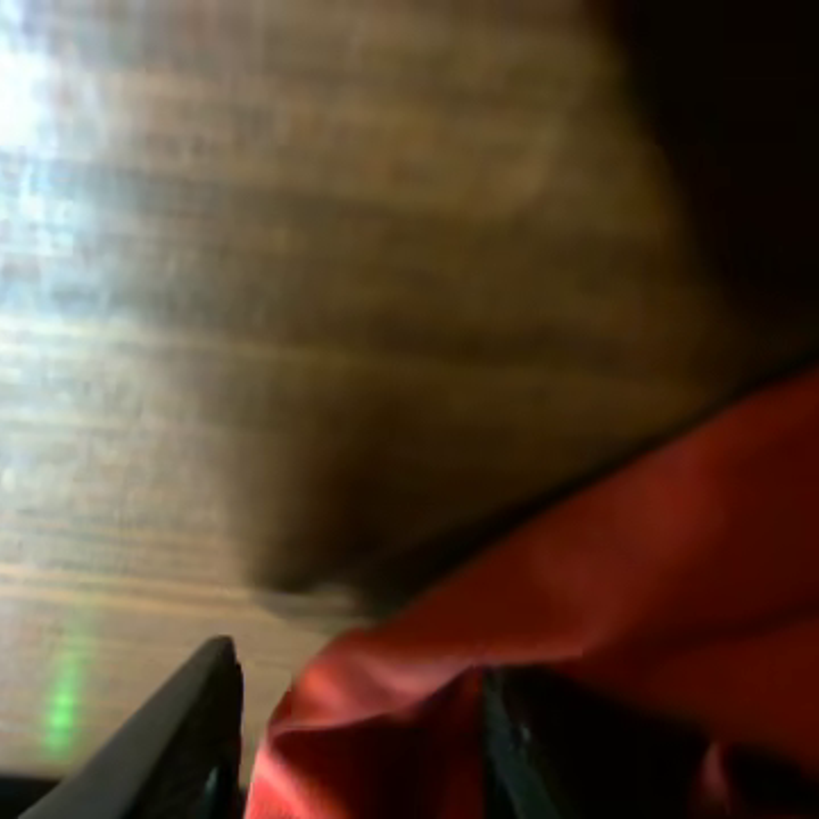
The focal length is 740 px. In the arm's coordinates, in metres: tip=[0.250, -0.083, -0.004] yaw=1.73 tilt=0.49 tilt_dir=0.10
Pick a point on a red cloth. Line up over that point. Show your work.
Red cloth: pixel (811, 583)
Where the gripper would land: (357, 672)
Error right in the image ≈ 0.041 m
Error up in the image ≈ 0.035 m
Image right, in the arm's axes = (cos(yaw), sin(yaw)) = (cos(1.73), sin(1.73)) = (-0.159, 0.987)
Image up, in the arm's axes = (-sin(yaw), cos(yaw)) = (-0.987, -0.159)
Move = error right × image right + error up × image up = 0.041 × (-0.159, 0.987) + 0.035 × (-0.987, -0.159) = (-0.041, 0.035) m
Target = tip + move = (0.250, -0.083) + (-0.041, 0.035) = (0.209, -0.048) m
Distance to move = √((-0.041)² + 0.035²) = 0.054 m
Lined up before the move (within 0.02 m)? 0.054 ≥ 0.02, so no
